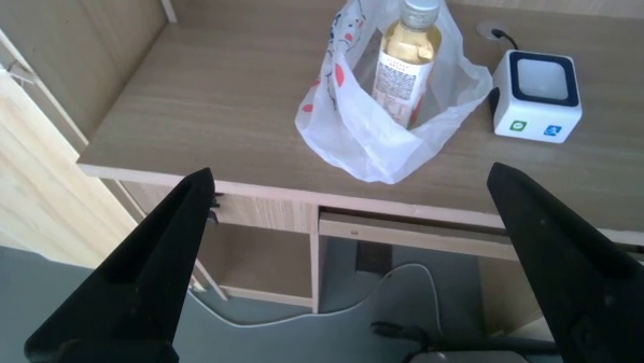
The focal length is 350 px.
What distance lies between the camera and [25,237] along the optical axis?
86.3 centimetres

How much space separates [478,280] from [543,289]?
3.514ft

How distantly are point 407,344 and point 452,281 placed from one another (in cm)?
23.3

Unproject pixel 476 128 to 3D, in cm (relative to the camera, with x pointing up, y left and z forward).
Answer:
(7.1, -20.8, 49.0)

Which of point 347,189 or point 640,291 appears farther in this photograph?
point 347,189

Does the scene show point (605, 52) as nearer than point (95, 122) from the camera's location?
No

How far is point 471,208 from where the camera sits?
415 mm

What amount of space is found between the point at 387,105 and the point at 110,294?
15.52 inches

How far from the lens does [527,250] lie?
0.347ft

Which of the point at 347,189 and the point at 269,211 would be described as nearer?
the point at 347,189

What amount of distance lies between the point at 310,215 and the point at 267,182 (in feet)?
0.328

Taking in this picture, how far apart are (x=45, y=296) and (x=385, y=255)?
1.008 meters

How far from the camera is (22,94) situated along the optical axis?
1.323ft

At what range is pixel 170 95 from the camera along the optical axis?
51.1cm

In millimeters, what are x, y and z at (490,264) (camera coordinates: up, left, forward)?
(-238, -479, 1021)

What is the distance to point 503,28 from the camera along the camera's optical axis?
63.2cm

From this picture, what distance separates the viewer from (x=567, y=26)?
0.644 m

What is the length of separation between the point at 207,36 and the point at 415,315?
86.0 cm

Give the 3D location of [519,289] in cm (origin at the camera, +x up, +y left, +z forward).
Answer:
(-25.3, -46.2, 83.7)

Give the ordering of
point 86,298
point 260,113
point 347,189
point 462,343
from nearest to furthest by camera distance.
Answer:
1. point 86,298
2. point 347,189
3. point 260,113
4. point 462,343

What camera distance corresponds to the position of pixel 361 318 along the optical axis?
3.232ft

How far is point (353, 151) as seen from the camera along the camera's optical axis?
40.7cm

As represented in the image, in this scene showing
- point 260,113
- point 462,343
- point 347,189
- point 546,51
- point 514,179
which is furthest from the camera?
point 462,343
